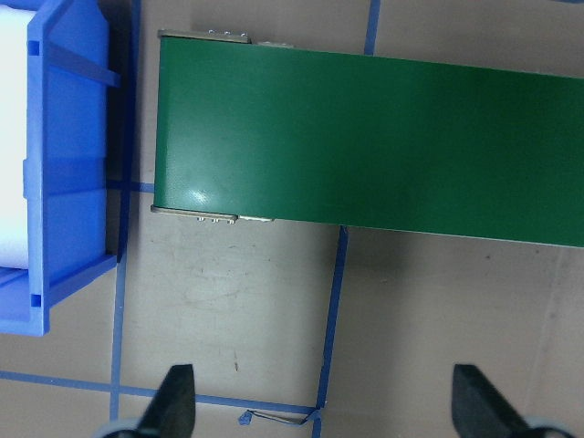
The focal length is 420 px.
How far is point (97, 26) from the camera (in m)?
0.396
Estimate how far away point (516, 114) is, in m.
0.376
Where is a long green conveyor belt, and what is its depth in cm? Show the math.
Pixel: (272, 132)
Edges: (364, 225), (380, 57)
Size in the image = sqrt((380 - 364)**2 + (225 - 57)**2) = 169 px
True size ~ 14.9 cm
Depth = focal length * true size / size in the image = 420 * 14.9 / 169 = 37.0 cm
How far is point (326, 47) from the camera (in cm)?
43.2
